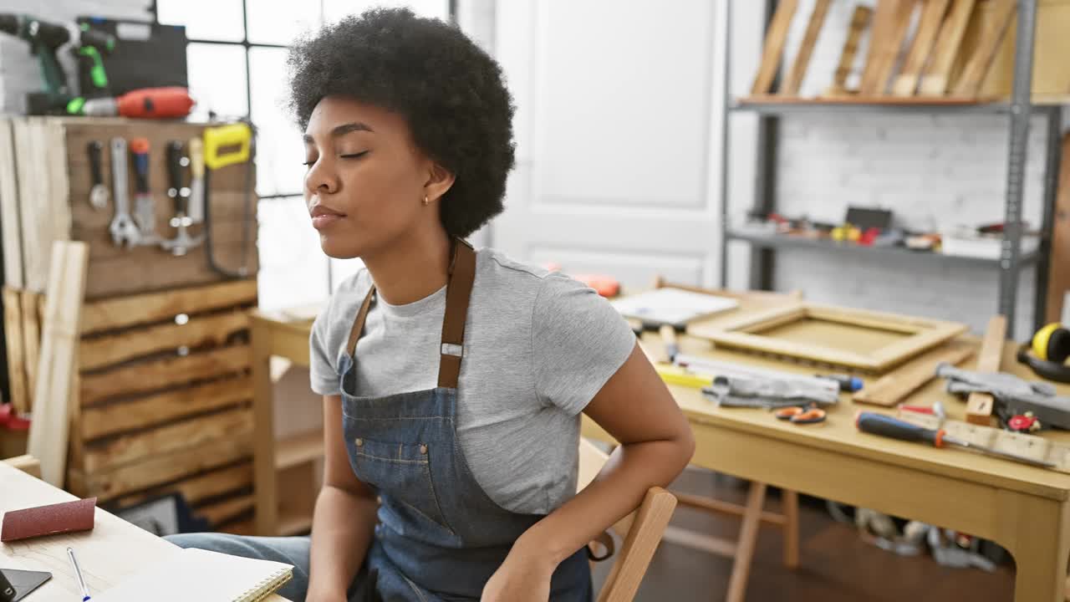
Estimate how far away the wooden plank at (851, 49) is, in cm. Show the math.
Opposite edges: (863, 4), (840, 94)
Physical size across the view ≈ 36.4 cm
Apparent size = √((863 - 840)² + (94 - 4)²) = 93 px
Focal length ≈ 990 px
Distance from the camera = focal length · physical size / apparent size = 990 · 36.4 / 93 = 387.5 cm
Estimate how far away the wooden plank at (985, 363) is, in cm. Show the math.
Opposite edges: (996, 315), (978, 424)
Physical size across the view ≈ 23.8 cm
Apparent size = √((996 - 978)² + (424 - 315)²) = 110 px
Distance from the camera = focal length · physical size / apparent size = 990 · 23.8 / 110 = 214.2 cm
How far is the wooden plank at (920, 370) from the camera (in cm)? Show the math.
Opposite edges: (857, 403), (972, 344)
Physical size across the view ≈ 26.5 cm
Apparent size = √((972 - 857)² + (403 - 344)²) = 129 px
Distance from the camera = focal length · physical size / apparent size = 990 · 26.5 / 129 = 203.4 cm
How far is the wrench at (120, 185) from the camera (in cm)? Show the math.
Opposite edges: (113, 138), (129, 247)
Physical size across the view ≈ 28.4 cm
Apparent size = √((129 - 113)² + (247 - 138)²) = 110 px
Distance from the camera = focal length · physical size / apparent size = 990 · 28.4 / 110 = 255.6 cm
